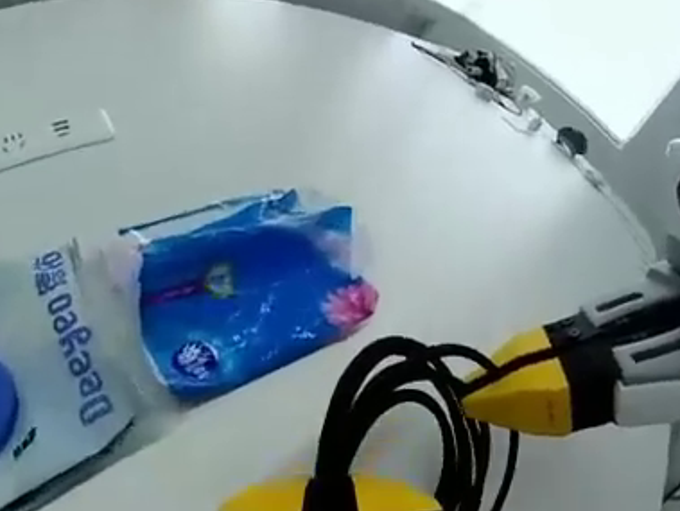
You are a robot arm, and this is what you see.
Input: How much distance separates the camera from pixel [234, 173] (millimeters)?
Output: 262 mm
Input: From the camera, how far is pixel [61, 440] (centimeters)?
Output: 10.0 cm
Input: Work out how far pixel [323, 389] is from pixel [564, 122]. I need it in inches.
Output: 82.8 in
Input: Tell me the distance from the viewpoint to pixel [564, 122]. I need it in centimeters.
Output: 169.4 cm
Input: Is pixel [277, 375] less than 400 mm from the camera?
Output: yes
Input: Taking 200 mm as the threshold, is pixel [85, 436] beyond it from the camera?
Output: no
